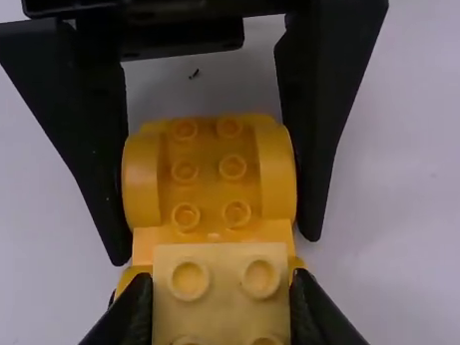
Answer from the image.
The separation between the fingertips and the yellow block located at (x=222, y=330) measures 1cm.
